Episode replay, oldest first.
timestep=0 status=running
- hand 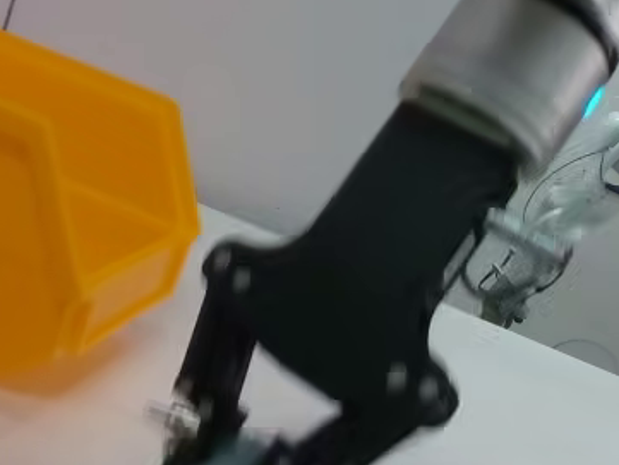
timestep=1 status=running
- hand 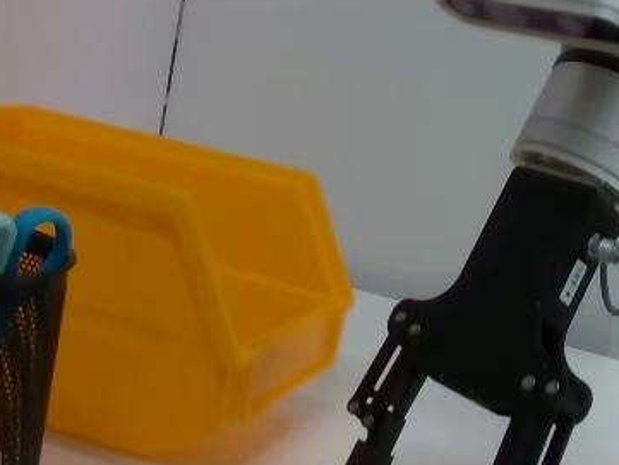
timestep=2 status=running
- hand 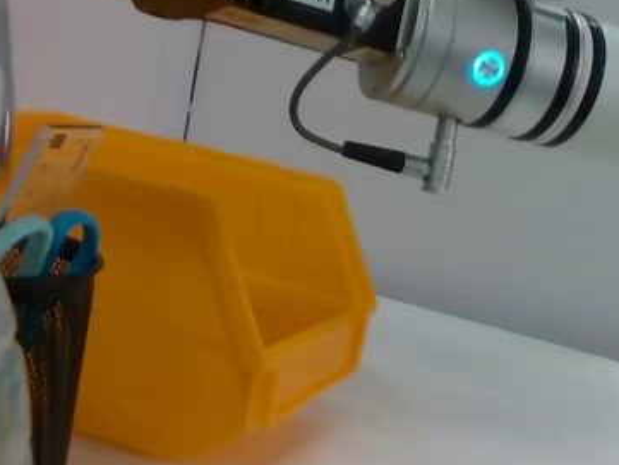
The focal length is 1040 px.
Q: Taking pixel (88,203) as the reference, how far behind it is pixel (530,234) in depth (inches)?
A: 14.7 in
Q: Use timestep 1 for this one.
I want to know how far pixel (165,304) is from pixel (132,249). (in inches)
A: 1.0 in
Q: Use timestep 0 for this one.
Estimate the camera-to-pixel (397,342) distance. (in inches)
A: 11.8 in
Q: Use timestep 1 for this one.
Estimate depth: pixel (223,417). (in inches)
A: 17.1 in
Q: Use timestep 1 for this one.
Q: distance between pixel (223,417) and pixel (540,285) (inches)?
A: 5.5 in
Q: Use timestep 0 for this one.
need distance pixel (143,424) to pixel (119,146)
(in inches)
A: 5.9 in
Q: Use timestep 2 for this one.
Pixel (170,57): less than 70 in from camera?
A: Yes
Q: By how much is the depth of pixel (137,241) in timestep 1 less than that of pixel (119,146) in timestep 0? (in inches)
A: 4.3 in
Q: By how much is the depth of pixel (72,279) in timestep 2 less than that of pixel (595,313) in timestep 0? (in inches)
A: 81.9 in
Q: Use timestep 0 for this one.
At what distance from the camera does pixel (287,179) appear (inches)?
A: 33.5 in
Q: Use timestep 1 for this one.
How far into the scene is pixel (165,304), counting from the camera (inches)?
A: 17.1 in
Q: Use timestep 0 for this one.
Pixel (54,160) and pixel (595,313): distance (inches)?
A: 85.2 in
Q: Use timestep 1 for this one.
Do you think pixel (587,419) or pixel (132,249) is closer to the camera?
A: Pixel (132,249)
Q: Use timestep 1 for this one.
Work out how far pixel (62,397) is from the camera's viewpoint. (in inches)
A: 18.3 in
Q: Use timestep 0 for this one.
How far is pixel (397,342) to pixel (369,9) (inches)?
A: 21.7 in
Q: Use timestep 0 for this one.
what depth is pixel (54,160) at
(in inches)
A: 16.2 in
